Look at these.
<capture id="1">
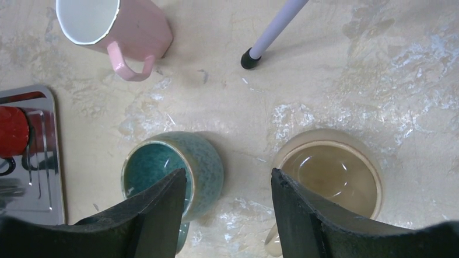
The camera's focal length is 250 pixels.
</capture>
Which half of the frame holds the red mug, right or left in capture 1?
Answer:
left
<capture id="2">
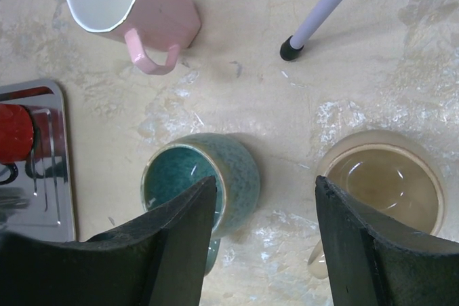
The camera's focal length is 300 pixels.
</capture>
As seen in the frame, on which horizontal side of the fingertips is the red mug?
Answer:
left
